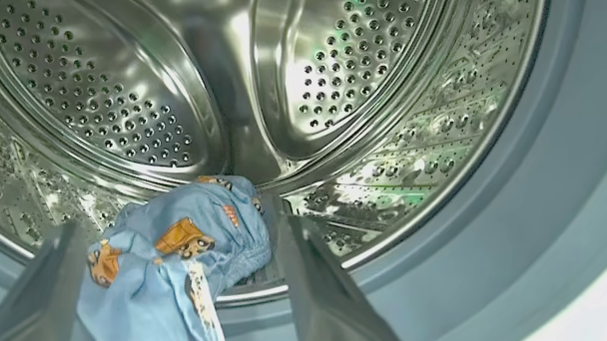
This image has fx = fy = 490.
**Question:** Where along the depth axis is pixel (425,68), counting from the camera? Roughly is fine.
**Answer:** The camera is 0.47 meters from pixel (425,68).

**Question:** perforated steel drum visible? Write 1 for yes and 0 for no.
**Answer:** 1

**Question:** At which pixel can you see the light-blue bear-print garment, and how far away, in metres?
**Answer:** (163,317), 0.21 meters

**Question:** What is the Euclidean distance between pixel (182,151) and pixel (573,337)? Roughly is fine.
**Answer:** Estimated: 0.37 meters.

